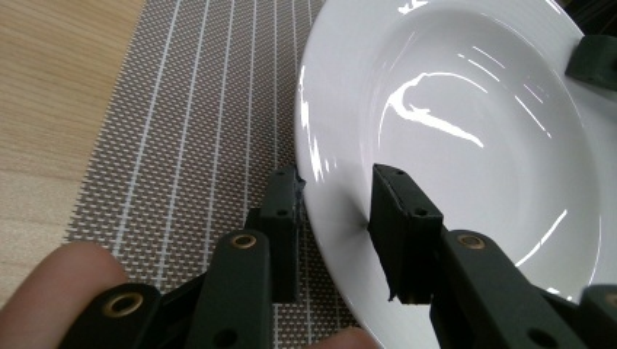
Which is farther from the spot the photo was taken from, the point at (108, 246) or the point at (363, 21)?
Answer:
Probably the point at (363, 21).
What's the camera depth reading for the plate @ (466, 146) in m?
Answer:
0.180 m or so.
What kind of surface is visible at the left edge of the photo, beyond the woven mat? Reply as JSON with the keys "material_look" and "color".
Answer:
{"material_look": "wood grain", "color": "light brown"}
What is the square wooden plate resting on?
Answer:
The plate is actually round, white and glossy rather than square and wooden, and it is on a woven striped placemat.
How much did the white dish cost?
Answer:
I can't tell what the dish cost from this photo.
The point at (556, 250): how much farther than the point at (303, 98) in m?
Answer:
About 0.076 m further away.
